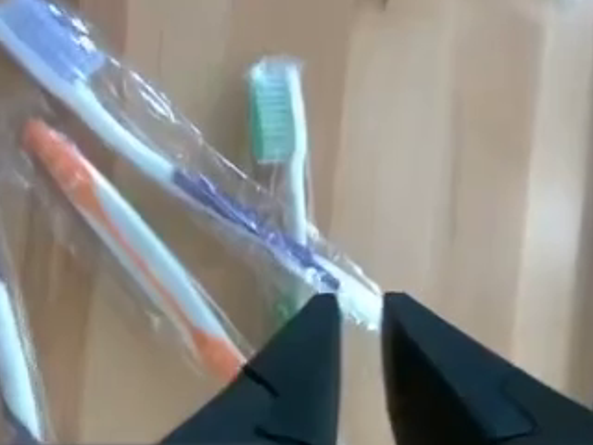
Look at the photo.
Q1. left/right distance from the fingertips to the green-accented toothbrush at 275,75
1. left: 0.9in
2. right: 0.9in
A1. 1.

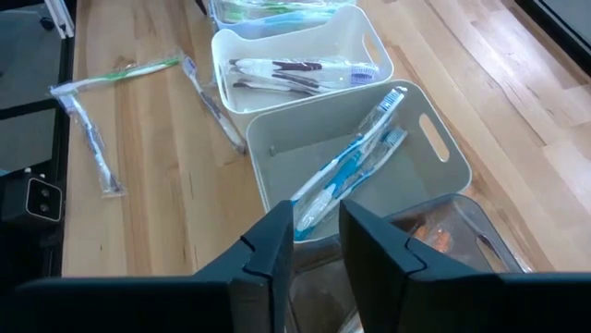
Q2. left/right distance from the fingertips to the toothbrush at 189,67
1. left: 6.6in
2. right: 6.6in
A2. 1.

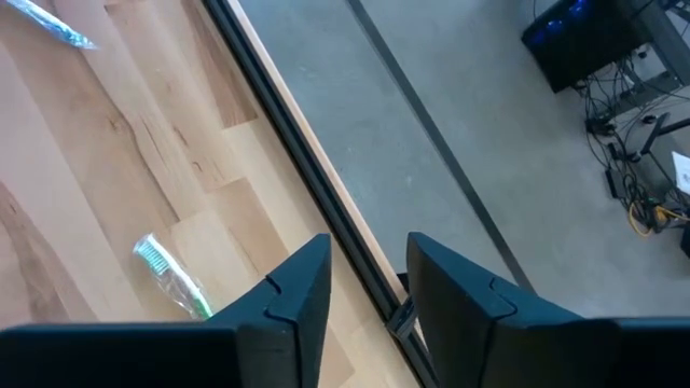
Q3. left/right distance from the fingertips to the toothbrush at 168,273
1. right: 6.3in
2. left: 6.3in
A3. 2.

